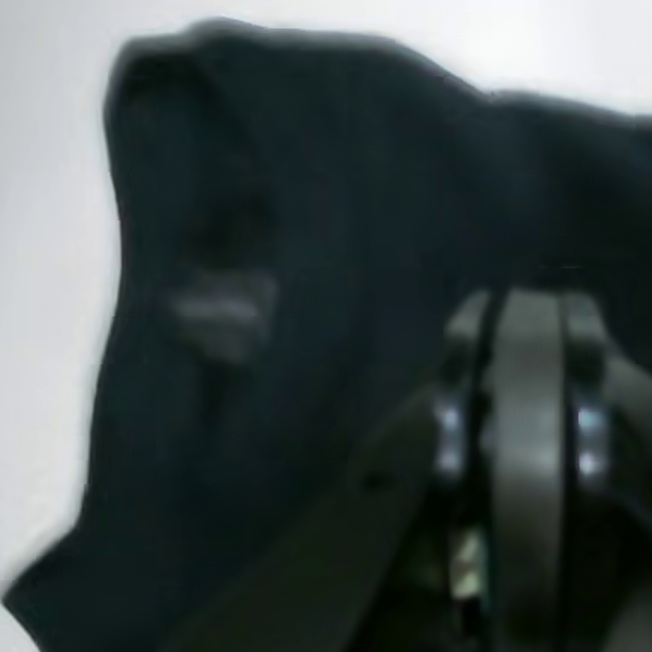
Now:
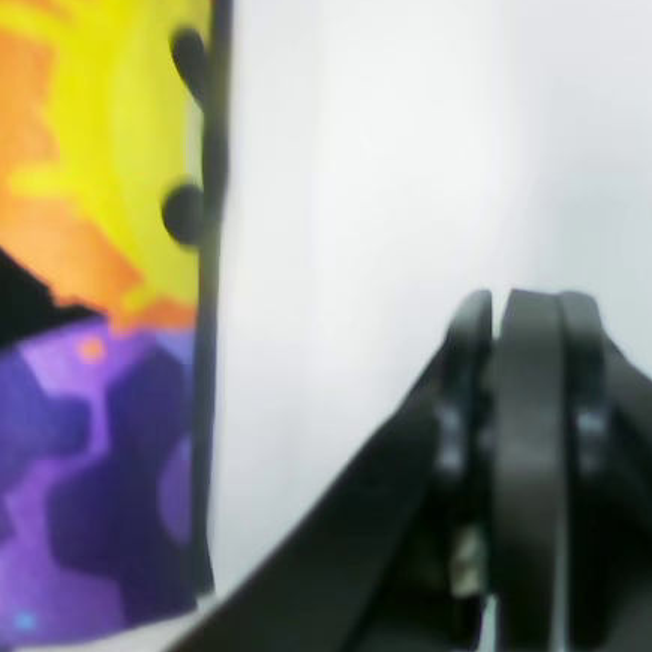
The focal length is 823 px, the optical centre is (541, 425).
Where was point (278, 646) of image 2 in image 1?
on the gripper
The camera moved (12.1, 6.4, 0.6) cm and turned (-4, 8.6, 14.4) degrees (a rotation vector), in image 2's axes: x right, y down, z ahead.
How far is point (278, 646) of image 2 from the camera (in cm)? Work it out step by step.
In image 1: it moves with the camera, so can't triangulate
Depth: about 6.4 cm
